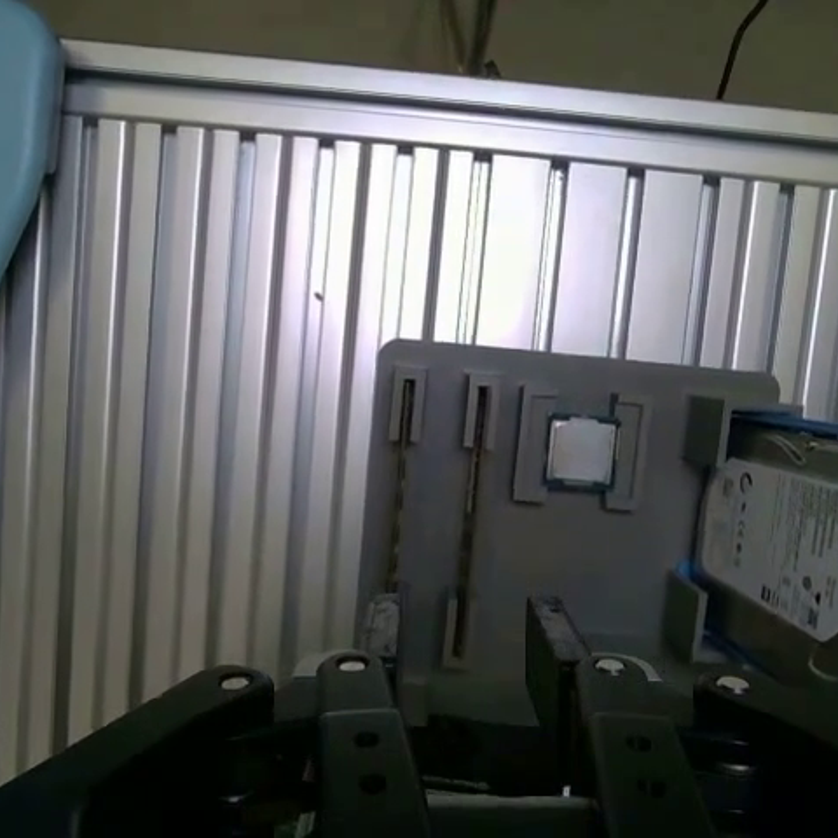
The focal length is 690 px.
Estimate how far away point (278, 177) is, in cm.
34.8
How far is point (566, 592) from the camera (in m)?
0.358
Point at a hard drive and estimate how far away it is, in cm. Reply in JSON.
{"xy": [809, 540], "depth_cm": 26.3}
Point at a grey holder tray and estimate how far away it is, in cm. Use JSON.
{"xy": [508, 585], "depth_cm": 35.7}
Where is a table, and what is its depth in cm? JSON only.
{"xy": [205, 350], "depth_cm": 35.5}
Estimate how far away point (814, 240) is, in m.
0.353
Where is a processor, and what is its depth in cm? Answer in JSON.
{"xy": [578, 456], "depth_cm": 34.2}
